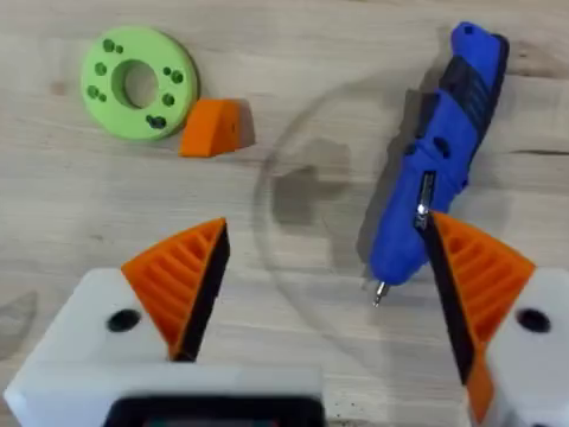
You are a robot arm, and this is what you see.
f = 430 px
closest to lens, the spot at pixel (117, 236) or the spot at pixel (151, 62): The spot at pixel (151, 62).
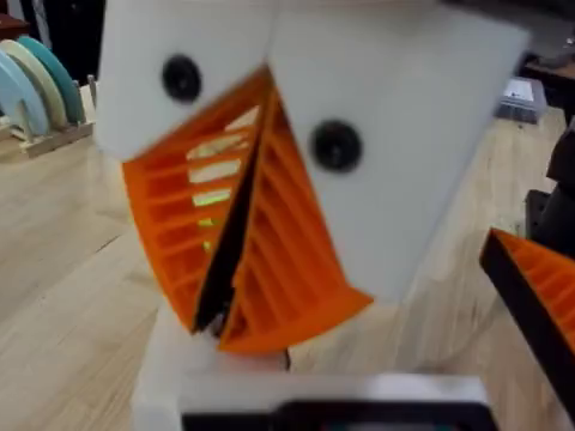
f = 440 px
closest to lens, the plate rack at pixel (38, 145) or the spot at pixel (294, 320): The spot at pixel (294, 320).
